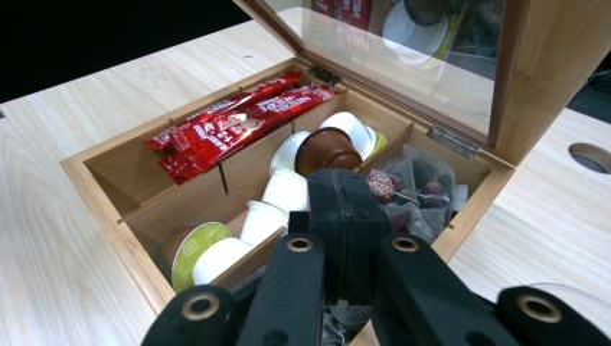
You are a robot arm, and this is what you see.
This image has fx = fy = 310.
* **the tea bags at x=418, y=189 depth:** 228 millimetres
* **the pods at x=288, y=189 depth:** 233 millimetres
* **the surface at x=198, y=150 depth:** 220 millimetres
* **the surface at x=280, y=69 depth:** 310 millimetres
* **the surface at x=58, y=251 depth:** 252 millimetres
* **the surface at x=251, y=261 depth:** 175 millimetres
